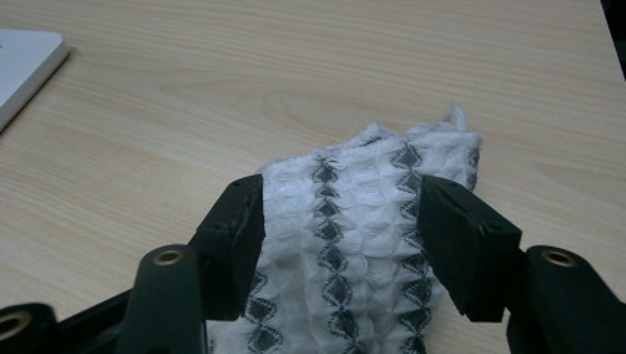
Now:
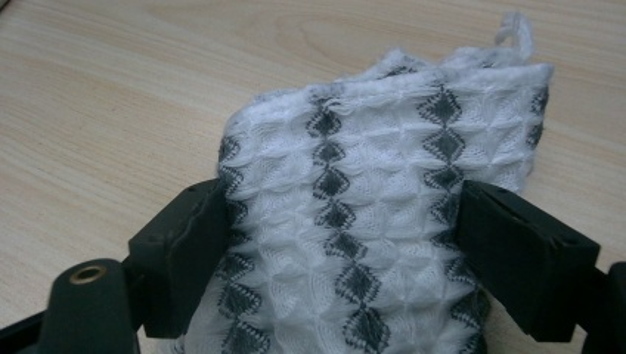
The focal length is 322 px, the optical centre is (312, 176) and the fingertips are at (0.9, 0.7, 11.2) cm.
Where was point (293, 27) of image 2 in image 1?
[275, 101]
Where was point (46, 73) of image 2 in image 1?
[79, 139]
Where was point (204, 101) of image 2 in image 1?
[206, 160]
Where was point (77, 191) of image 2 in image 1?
[106, 233]
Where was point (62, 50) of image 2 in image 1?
[92, 121]
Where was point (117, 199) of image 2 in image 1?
[138, 239]
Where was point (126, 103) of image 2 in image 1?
[144, 163]
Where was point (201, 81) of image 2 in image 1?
[204, 145]
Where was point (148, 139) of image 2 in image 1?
[162, 191]
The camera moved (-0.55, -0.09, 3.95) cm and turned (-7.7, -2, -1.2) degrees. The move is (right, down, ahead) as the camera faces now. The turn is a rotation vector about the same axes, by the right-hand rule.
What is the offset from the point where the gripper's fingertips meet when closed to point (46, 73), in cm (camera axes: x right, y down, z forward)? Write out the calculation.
Same point in image 1: (79, 139)
Lens distortion: small
Corrected for the turn = (79, 139) rotated by (7.7, 2, 1.2) degrees = (91, 91)
Shift in x = 91 - 46 = 45 px
Pixels from centre = 91 - 312 = -221 px
Depth = (focal length * move right - pixels from centre * move ahead) / shift = (322 * (-0.55) - (-221) * 3.95) / 45 = (-177.1 - (-872.95)) / 45 = 695.85 / 45 = 15.5 cm
Right of the camera: about -12.9 cm
Down from the camera: about -5.1 cm
From the fingertips = (right, down, depth) - fingertips = (-12.9, -5.1, 15.5) - (0.9, 0.7, 11.2) = (-13.8, -5.8, 4.3) cm
Between the fingers? no
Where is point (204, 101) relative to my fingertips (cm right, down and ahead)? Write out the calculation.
Same point in image 1: (206, 160)
Lens distortion: small
Corrected for the turn = (206, 160) rotated by (7.7, 2, 1.2) degrees = (218, 114)
Shift in x = 218 - 204 = 14 px
Pixels from centre = 218 - 312 = -94 px
Depth = (focal length * move right - pixels from centre * move ahead) / shift = (322 * (-0.55) - (-94) * 3.95) / 14 = (-177.1 - (-371.3)) / 14 = 194.2 / 14 = 13.9 cm
Right of the camera = (x - centre x) * depth / focal length = (204 - 312) * 13.9 / 322 = -4.7 cm
Down from the camera = (y - centre y) * depth / focal length = (101 - 176) * 13.9 / 322 = -3.2 cm
From the fingertips = (right, down, depth) - fingertips = (-4.7, -3.2, 13.9) - (0.9, 0.7, 11.2) = (-5.6, -3.9, 2.7) cm
Between the fingers? no
